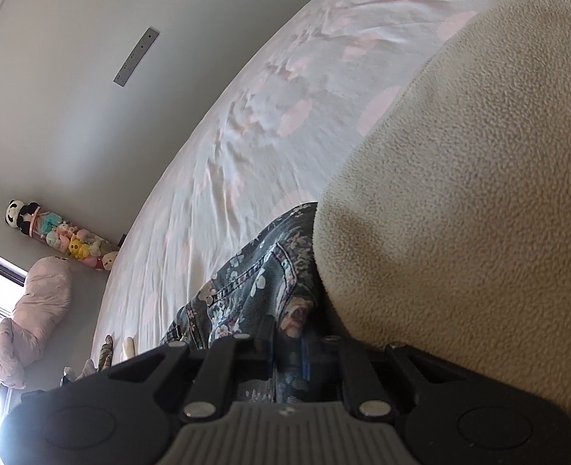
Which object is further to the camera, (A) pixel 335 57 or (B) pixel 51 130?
(B) pixel 51 130

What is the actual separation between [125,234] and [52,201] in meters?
0.686

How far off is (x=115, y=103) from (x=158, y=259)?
5.031ft

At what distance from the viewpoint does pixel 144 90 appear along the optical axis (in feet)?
5.092

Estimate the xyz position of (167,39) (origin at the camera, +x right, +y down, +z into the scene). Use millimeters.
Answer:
(-701, -1157, 1396)

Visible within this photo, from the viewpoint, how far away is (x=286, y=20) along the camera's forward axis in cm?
144.7

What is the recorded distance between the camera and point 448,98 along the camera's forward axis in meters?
0.099

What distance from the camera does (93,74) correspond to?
1390 millimetres

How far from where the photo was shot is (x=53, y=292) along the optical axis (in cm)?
151.5

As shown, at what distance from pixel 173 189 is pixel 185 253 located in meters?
0.392

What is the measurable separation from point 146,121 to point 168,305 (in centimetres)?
165.1

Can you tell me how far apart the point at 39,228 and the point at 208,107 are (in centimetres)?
155.7

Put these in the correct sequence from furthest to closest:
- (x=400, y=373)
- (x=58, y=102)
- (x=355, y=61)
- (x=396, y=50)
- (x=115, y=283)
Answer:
(x=58, y=102) → (x=115, y=283) → (x=355, y=61) → (x=396, y=50) → (x=400, y=373)

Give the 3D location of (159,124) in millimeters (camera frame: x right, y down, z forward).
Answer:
(-806, -697, 1702)

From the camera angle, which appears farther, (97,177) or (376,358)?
(97,177)

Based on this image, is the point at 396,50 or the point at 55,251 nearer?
the point at 396,50

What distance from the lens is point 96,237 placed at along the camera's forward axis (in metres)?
2.003

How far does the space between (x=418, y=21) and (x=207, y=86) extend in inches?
63.99

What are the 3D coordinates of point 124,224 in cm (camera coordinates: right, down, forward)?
(-124.9, -7.6, 207.6)

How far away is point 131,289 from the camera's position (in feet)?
2.291

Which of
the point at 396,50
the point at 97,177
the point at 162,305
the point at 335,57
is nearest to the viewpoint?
the point at 396,50

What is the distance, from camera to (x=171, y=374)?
0.067m

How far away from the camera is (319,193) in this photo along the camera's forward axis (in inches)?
10.45
